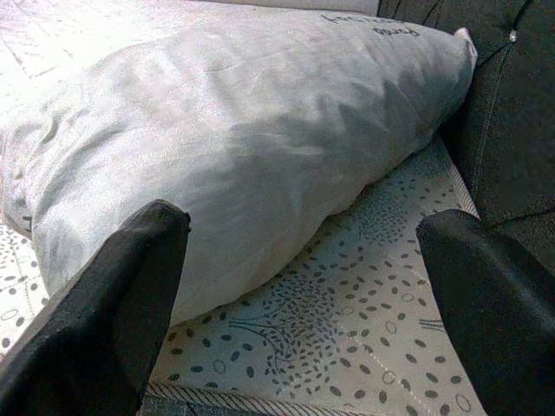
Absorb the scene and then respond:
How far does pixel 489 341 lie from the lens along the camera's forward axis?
7.1cm

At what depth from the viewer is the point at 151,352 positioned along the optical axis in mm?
76

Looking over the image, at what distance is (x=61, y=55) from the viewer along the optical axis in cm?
78.4

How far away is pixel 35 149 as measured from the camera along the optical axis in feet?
0.847

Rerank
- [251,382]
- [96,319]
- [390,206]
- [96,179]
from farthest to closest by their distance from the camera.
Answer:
[390,206] → [251,382] → [96,179] → [96,319]

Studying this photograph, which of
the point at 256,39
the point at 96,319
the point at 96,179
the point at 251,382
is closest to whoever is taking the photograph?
the point at 96,319

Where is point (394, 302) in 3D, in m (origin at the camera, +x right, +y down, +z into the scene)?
(0.100, 0.086, 0.309)

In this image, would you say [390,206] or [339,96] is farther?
[390,206]

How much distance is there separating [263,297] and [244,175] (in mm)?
126

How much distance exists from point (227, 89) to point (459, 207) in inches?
11.94

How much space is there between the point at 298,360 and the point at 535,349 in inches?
8.91

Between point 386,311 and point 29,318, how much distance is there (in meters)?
0.293

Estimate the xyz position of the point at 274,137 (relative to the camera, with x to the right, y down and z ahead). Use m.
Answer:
(-0.003, -0.047, 0.252)

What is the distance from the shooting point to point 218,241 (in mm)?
214

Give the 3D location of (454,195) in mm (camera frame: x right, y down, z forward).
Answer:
(215, -10, 433)

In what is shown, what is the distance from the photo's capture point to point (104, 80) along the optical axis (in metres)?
0.282

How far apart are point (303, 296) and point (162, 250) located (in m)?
0.245

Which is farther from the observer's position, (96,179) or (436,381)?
(436,381)

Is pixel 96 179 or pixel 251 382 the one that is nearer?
pixel 96 179

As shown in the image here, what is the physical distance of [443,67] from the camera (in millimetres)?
443

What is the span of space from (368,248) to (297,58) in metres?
0.195

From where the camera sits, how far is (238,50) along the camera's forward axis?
1.049 ft

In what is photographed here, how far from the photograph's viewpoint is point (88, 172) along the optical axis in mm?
214
